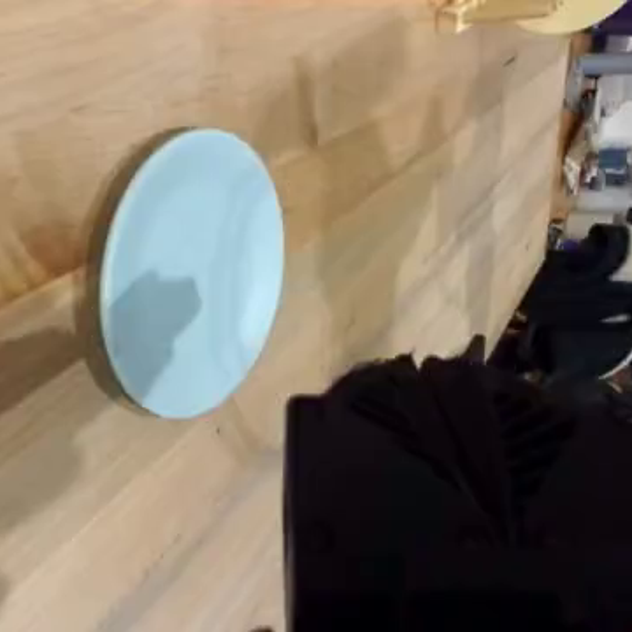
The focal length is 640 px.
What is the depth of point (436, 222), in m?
0.521
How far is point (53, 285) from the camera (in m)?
0.201
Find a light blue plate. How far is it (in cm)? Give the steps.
Location: (192, 274)
Endpoints: (178, 416), (206, 129)
Size in the image = sqrt((206 - 178)**2 + (416 - 129)**2) = 288 px
Actual size ~ 11.3 cm
Distance from the camera = focal length * actual size / size in the image = 640 * 11.3 / 288 = 25.1 cm
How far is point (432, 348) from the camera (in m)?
0.580
